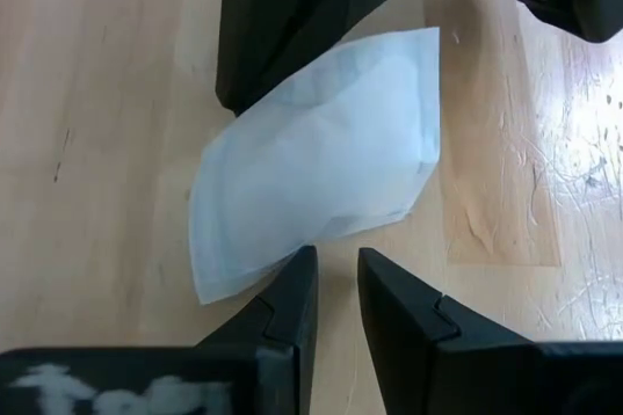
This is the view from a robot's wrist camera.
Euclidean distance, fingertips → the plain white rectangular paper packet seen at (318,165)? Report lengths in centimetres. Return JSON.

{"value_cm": 3.4}

